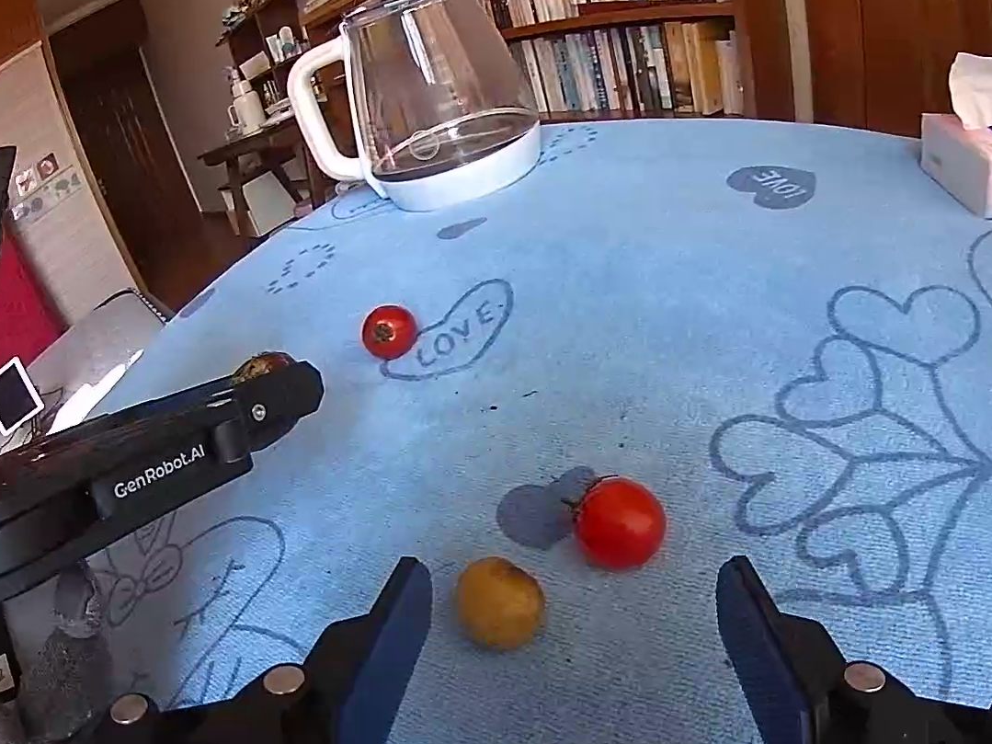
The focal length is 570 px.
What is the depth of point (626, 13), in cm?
98.5
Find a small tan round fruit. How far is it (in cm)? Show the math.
Location: (501, 600)
Opposite edges: (458, 581), (538, 630)
Span in pixels = sqrt((538 - 458)**2 + (630 - 581)**2) = 94 px
Actual span ~ 2.7 cm
Depth = focal length * actual span / span in pixels = 570 * 2.7 / 94 = 16.4 cm
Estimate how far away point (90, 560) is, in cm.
21.6
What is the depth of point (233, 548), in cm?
20.9
